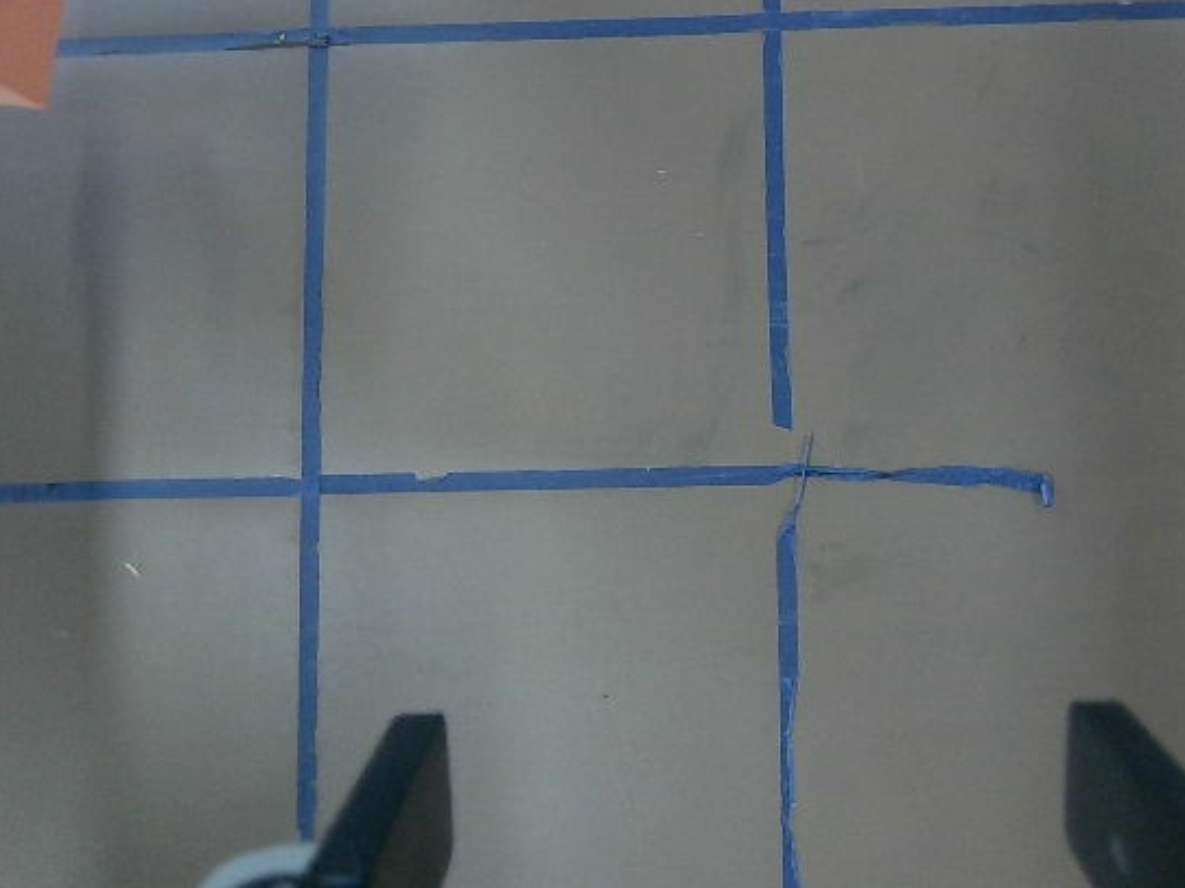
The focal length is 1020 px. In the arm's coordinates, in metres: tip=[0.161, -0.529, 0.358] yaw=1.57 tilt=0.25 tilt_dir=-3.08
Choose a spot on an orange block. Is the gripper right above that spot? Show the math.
Orange block: pixel (18, 22)
Going straight down, the gripper lands at: (720, 582)
Offset right in the picture ≈ -0.289 m
Offset up in the picture ≈ 0.243 m
Picture right, in the arm's axes = (cos(yaw), sin(yaw)) = (cos(1.57), sin(1.57)) = (0.001, 1.000)
Picture up, in the arm's axes = (-sin(yaw), cos(yaw)) = (-1.000, 0.001)
Move = offset right × picture right + offset up × picture up = -0.289 × (0.001, 1.000) + 0.243 × (-1.000, 0.001) = (-0.243, -0.289) m
New position = tip + move = (0.161, -0.529) + (-0.243, -0.289) = (-0.082, -0.818) m
Length of the move = √((-0.243)² + (-0.289)²) = 0.378 m
Lined up (within 0.02 m)? 0.378 ≥ 0.02, so no
